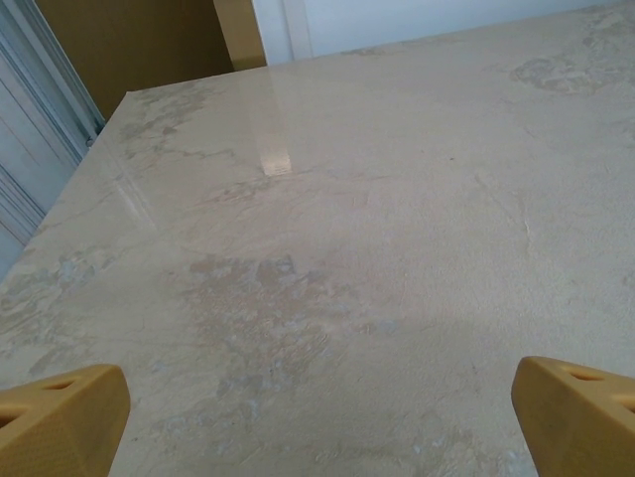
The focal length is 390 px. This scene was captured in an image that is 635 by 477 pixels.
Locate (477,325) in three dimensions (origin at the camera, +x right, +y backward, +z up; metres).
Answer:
(0.087, -0.204, -0.047)

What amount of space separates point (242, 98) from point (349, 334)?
13.06 inches

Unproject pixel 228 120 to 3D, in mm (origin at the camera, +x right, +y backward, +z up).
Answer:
(-91, -413, 123)

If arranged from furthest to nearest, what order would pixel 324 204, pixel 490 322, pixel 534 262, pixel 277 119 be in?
pixel 277 119 > pixel 324 204 > pixel 534 262 > pixel 490 322

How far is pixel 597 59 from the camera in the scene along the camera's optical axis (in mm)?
378

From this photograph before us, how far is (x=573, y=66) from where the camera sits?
37.6 centimetres

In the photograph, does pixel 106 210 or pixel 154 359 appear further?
pixel 106 210

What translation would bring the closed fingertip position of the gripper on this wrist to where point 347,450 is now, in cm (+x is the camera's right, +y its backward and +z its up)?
(1.5, -7.8, -6.2)

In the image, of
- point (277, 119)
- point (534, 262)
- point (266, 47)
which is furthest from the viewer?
point (266, 47)

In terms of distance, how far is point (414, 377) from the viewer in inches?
7.50

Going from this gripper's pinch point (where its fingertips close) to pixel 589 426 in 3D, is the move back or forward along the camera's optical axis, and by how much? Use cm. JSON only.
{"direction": "back", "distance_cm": 2.7}

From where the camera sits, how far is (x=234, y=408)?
0.194 m

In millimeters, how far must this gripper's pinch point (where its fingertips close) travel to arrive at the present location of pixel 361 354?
116

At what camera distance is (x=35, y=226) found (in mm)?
405

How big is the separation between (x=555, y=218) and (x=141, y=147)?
0.379 metres

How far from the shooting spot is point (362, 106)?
1.272ft

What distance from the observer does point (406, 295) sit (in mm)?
224

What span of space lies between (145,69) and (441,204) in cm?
123.7

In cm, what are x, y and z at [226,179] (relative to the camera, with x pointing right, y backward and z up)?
(-7.5, -33.6, 4.9)

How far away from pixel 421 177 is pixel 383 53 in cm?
25.3

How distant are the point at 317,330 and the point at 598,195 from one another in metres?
0.207

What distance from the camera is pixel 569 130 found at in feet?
1.007

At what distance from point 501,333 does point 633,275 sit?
84mm

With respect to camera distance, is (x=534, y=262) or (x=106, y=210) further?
(x=106, y=210)

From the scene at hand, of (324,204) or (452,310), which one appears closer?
(452,310)

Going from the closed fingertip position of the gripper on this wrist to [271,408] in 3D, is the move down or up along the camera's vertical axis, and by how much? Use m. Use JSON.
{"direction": "down", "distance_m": 0.051}

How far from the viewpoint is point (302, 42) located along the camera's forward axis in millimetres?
510
